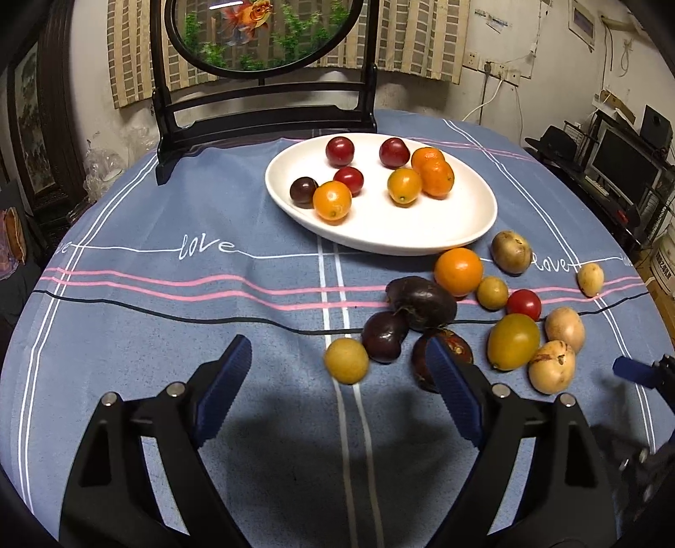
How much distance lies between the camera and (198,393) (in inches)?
2.67

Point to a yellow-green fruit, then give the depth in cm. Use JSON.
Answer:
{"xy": [514, 342], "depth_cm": 13.4}

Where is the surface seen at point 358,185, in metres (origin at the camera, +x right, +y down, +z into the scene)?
(0.022, -0.086, 0.263)

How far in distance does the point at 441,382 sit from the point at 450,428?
2.62 inches

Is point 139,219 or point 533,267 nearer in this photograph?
point 533,267

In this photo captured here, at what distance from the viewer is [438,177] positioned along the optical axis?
259mm

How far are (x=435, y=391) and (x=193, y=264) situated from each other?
21.1 cm

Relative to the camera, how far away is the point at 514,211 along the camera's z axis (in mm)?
281

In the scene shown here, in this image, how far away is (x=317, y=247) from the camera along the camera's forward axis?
22.4 cm

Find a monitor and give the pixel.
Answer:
[625,165]

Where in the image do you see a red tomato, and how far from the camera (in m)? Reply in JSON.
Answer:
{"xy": [523, 304], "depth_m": 0.163}

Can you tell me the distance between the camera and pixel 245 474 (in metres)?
0.101

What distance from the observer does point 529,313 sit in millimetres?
158

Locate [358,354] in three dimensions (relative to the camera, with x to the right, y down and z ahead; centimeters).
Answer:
(1.2, 4.9, 14.1)

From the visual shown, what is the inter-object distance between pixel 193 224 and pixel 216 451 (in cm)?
21.4

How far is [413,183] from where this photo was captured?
0.246 metres

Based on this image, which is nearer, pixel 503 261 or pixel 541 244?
pixel 503 261

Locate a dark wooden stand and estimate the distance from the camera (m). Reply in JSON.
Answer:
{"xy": [262, 122], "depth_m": 0.363}

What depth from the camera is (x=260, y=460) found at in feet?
0.355

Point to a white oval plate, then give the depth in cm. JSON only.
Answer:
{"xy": [464, 219], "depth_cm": 25.2}

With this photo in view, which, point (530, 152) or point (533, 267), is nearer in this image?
point (533, 267)

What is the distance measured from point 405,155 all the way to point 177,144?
37.2cm

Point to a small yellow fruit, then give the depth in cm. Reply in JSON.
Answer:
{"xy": [347, 361], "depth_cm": 13.8}
